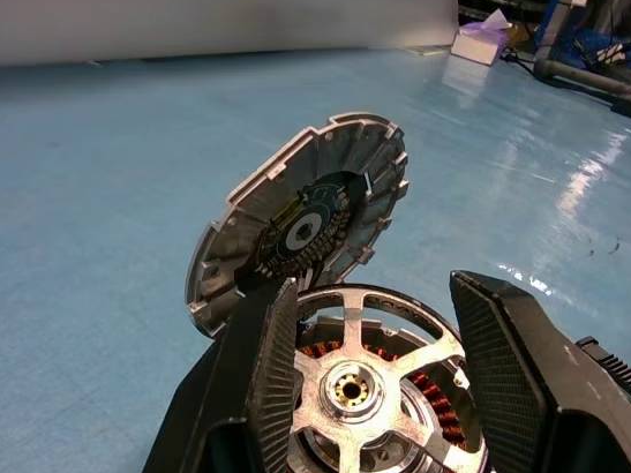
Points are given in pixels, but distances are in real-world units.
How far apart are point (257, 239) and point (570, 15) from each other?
3.423 feet

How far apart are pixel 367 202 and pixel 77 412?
0.13 metres

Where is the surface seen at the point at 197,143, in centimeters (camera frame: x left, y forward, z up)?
(9.4, 36.5, 7.4)

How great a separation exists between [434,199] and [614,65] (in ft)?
2.92

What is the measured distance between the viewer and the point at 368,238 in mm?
173

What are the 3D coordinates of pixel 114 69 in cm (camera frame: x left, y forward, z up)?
(20.0, 45.5, 16.7)

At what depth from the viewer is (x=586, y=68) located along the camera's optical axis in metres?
0.92

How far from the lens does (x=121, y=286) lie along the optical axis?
22.2cm

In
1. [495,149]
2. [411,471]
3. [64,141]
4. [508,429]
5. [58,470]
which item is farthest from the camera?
[495,149]

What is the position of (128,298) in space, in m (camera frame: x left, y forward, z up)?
(0.087, 0.217, -0.029)

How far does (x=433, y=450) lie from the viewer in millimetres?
119

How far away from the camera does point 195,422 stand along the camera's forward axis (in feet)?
0.22

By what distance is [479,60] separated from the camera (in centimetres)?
89.2

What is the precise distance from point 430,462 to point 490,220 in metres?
0.26

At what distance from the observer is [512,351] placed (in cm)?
7.1

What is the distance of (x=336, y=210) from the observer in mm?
152

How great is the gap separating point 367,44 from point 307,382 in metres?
0.77

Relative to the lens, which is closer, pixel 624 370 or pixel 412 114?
pixel 624 370

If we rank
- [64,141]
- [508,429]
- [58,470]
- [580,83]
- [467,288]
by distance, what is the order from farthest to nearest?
[580,83], [64,141], [58,470], [467,288], [508,429]

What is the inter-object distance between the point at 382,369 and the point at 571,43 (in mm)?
1088

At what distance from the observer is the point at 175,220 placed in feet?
0.90

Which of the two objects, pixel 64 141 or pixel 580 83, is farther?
pixel 580 83

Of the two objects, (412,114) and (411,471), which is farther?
(412,114)
